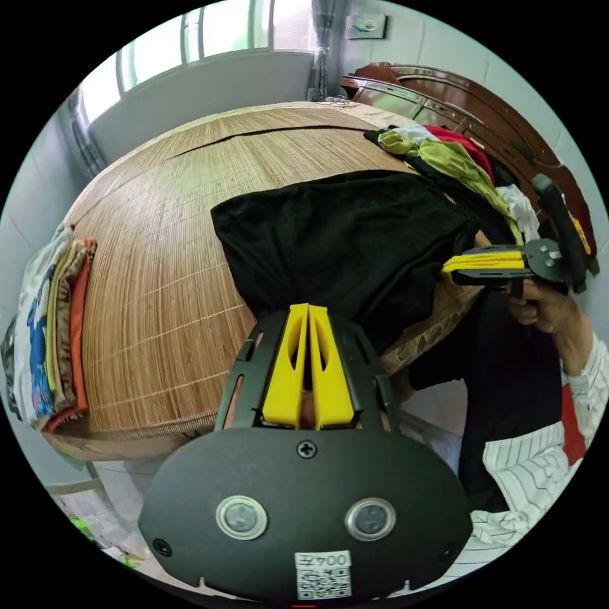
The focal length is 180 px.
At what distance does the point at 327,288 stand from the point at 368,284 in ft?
0.165

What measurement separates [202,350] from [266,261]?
136mm

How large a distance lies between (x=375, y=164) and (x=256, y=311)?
541 millimetres

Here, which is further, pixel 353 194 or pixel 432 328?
pixel 353 194

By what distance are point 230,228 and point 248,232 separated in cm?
3.3

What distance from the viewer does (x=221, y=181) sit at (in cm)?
32.8

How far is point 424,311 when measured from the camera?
0.654 feet

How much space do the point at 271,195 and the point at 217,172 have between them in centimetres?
26.0

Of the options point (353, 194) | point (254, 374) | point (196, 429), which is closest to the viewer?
point (254, 374)

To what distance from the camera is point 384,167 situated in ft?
1.317

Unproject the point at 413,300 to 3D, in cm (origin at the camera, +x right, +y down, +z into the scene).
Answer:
(13.0, -1.2, 19.7)

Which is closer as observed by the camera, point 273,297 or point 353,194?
point 273,297

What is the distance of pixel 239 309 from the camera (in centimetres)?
21.5

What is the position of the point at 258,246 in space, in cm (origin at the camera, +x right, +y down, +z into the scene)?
(-6.6, -8.7, 23.0)

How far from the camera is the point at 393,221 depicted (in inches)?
10.82

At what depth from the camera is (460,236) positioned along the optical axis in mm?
258

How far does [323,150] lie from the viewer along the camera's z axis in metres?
0.415

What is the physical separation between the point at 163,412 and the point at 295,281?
0.775 feet

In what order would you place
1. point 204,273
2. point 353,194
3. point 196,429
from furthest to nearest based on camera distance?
point 353,194 > point 204,273 > point 196,429

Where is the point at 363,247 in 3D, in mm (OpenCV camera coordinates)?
(82, -90, 243)

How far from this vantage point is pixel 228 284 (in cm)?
22.7

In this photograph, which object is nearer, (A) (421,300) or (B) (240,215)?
(A) (421,300)

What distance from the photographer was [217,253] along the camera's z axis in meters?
0.246
